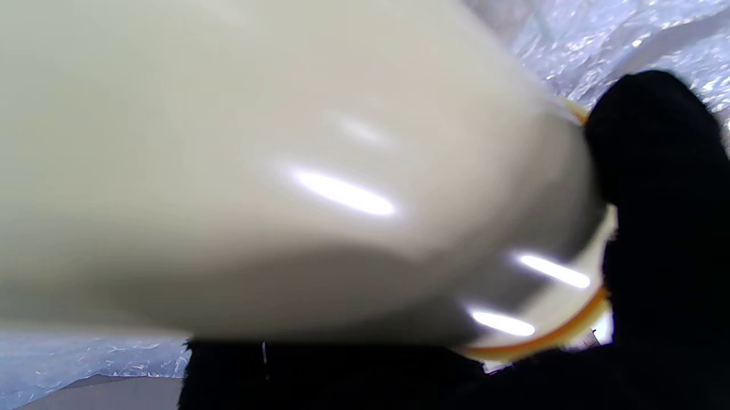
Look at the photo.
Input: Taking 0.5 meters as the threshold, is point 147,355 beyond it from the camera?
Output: no
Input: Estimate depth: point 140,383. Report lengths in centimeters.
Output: approx. 35.7 centimeters
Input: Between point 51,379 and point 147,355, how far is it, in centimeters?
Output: approx. 8.3 centimeters
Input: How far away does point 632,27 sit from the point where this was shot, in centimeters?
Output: approx. 11.7 centimeters
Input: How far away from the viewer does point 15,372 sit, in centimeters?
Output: approx. 27.6 centimeters
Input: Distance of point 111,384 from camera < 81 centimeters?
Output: yes
